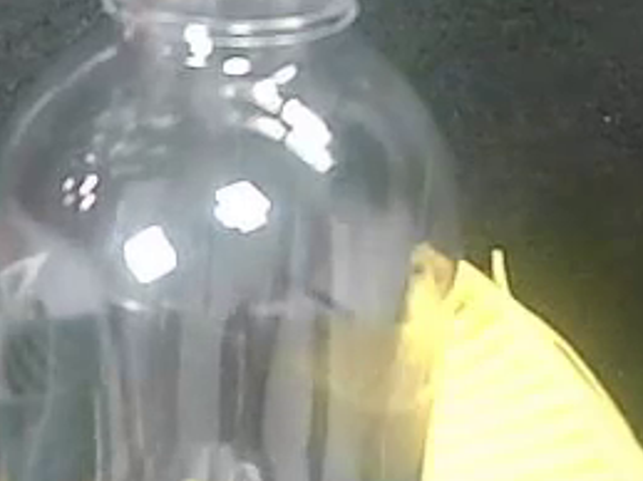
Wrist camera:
<question>how far away is the spot at (376, 11) from the camera in this shot</question>
<answer>17.1 cm</answer>
<question>Would you say the spot at (554, 60) lies more than 35 cm from where the camera is?</question>
<answer>nope</answer>
<question>What is the distance between the camera and the spot at (507, 21)?</question>
<answer>17.0 cm</answer>
<question>What depth does the camera see the spot at (530, 97) at?</question>
<answer>17.3 cm</answer>
